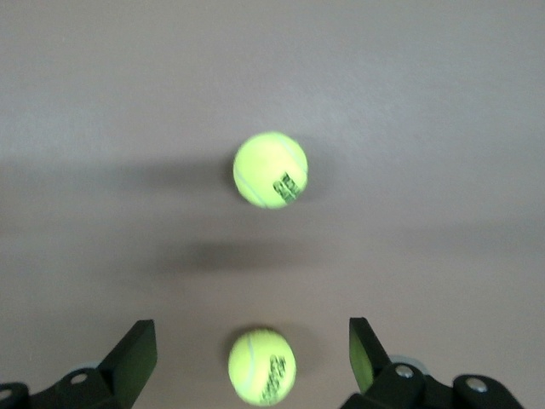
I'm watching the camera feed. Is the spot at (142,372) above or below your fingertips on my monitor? below
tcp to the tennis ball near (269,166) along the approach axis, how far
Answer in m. 0.129 m
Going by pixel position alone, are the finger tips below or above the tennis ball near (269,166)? below
